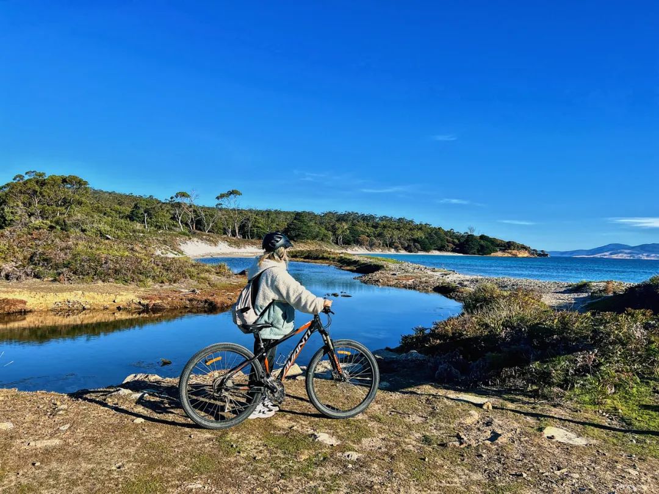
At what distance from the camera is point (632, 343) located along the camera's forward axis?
6.36 meters

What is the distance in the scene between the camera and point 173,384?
20.4 ft

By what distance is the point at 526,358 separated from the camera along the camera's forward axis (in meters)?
6.92

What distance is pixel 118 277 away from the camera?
22109mm

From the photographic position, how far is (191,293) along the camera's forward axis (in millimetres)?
22031

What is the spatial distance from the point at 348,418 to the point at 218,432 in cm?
152

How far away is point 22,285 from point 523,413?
70.7 ft

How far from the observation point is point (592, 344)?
21.1 ft

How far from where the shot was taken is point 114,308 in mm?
17797

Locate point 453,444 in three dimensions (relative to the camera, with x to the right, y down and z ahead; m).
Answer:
(1.32, 2.12, 4.39)

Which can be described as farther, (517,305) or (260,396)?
(517,305)

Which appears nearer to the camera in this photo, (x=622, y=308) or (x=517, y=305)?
(x=517, y=305)

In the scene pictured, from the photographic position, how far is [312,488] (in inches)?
134

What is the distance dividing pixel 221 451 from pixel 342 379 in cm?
166

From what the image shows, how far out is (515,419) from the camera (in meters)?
5.21

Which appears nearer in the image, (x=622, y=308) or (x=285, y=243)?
(x=285, y=243)

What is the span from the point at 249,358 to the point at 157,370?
590 cm

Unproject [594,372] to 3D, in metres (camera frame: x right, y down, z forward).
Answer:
(3.98, 1.89, 6.17)

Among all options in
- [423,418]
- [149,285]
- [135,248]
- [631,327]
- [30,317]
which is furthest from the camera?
[135,248]

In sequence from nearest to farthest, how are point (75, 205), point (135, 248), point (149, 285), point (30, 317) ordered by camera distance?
point (30, 317) → point (149, 285) → point (135, 248) → point (75, 205)

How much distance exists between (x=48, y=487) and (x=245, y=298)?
233cm

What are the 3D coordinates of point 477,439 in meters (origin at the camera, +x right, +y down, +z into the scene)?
(1.64, 2.14, 4.56)

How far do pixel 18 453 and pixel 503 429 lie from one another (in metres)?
5.03
